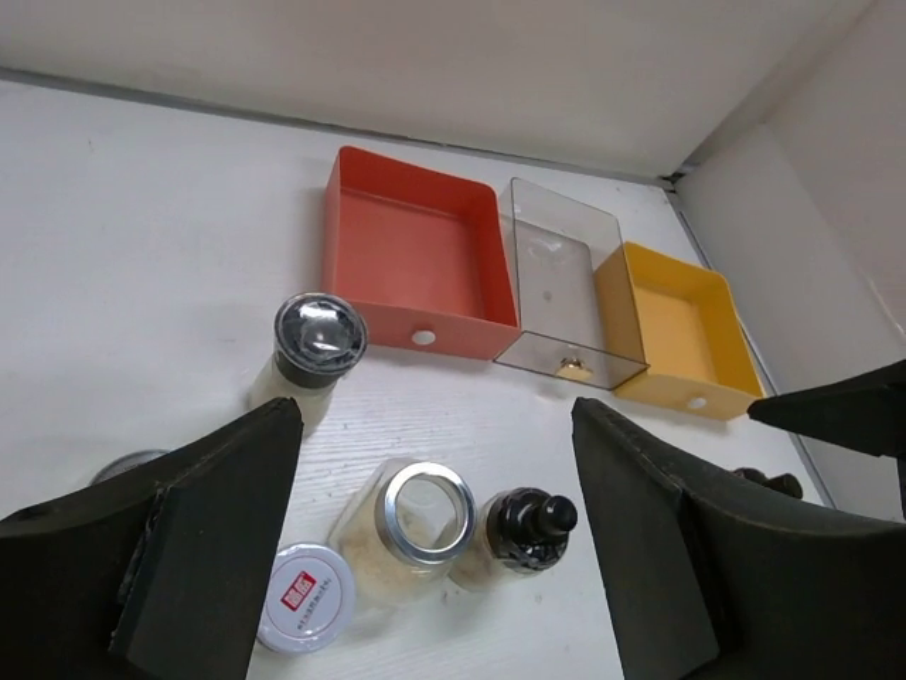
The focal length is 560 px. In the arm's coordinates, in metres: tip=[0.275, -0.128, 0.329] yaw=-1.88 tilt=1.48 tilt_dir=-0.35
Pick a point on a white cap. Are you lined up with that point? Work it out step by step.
White cap: at (309, 602)
Where the gripper would land, going straight down: (264, 594)
Gap right in the picture ≈ 0.015 m
Gap up in the picture ≈ -0.017 m
Picture right, in the arm's axes = (cos(yaw), sin(yaw)) = (cos(-1.88), sin(-1.88)) = (-0.304, -0.953)
Picture up, in the arm's axes = (-sin(yaw), cos(yaw)) = (0.953, -0.304)
Move = gap right × picture right + gap up × picture up = 0.015 × (-0.304, -0.953) + (-0.017) × (0.953, -0.304) = (-0.021, -0.009) m
New position = tip + move = (0.275, -0.128) + (-0.021, -0.009) = (0.254, -0.137) m
Length of the move = √((-0.021)² + (-0.009)²) = 0.023 m
Lined up (within 0.02 m)? 0.023 ≥ 0.02, so no
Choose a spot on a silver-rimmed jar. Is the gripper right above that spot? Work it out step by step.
Silver-rimmed jar: at (401, 531)
Where the gripper would land, going straight down: (264, 594)
Gap right in the picture ≈ 0.065 m
Gap up in the picture ≈ 0.026 m
Picture right, in the arm's axes = (cos(yaw), sin(yaw)) = (cos(-1.88), sin(-1.88)) = (-0.304, -0.953)
Picture up, in the arm's axes = (-sin(yaw), cos(yaw)) = (0.953, -0.304)
Move = gap right × picture right + gap up × picture up = 0.065 × (-0.304, -0.953) + 0.026 × (0.953, -0.304) = (0.005, -0.070) m
New position = tip + move = (0.275, -0.128) + (0.005, -0.070) = (0.280, -0.198) m
Length of the move = √(0.005² + (-0.070)²) = 0.070 m
Lined up (within 0.02 m)? 0.070 ≥ 0.02, so no
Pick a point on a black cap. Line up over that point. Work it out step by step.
Black cap: at (530, 520)
Where the gripper would land, going straight down: (264, 594)
Gap right in the picture ≈ 0.152 m
Gap up in the picture ≈ 0.040 m
Picture right, in the arm's axes = (cos(yaw), sin(yaw)) = (cos(-1.88), sin(-1.88)) = (-0.304, -0.953)
Picture up, in the arm's axes = (-sin(yaw), cos(yaw)) = (0.953, -0.304)
Move = gap right × picture right + gap up × picture up = 0.152 × (-0.304, -0.953) + 0.040 × (0.953, -0.304) = (-0.008, -0.157) m
New position = tip + move = (0.275, -0.128) + (-0.008, -0.157) = (0.267, -0.285) m
Length of the move = √((-0.008)² + (-0.157)²) = 0.157 m
Lined up before moving (within 0.02 m)? 0.157 ≥ 0.02, so no
